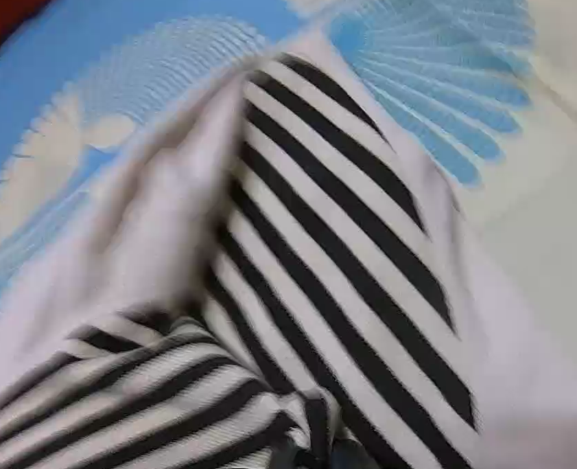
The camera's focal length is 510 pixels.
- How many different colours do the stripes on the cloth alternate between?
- Two colours
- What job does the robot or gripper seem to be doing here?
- Handling cloth, perhaps folding it
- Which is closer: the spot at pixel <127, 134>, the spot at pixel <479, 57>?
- Going with the spot at pixel <479, 57>.
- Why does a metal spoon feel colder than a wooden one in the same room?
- Metal conducts heat away from your hand faster than wood does.
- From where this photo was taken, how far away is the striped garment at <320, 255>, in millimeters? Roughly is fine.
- It's roughly 194 mm from the lens.
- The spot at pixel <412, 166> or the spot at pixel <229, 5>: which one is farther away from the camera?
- The spot at pixel <229, 5> is further.
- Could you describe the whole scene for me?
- A black and white striped piece of fabric lies bunched up in the foreground, with plain pale fabric on either side of it. Beneath it is a surface patterned in blue and off-white, with fan-like shapes near the top. Parts of the picture are blurry.
